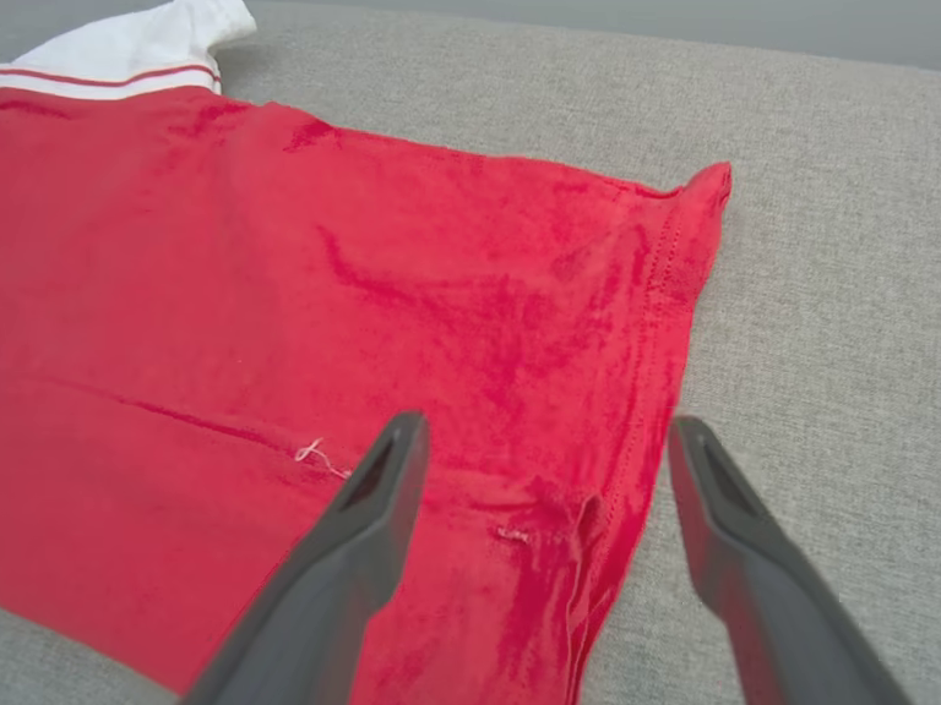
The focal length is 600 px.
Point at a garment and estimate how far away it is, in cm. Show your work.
Location: (114, 299)
Edges: (102, 651), (288, 108)
Apparent span = sqrt((288 - 102)^2 + (651 - 108)^2) = 574 px
Real span ≈ 23.7 cm
Depth = focal length * real span / apparent span = 600 * 23.7 / 574 = 24.8 cm
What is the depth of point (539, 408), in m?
0.210
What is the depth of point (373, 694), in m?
0.173
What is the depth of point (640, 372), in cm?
21.2
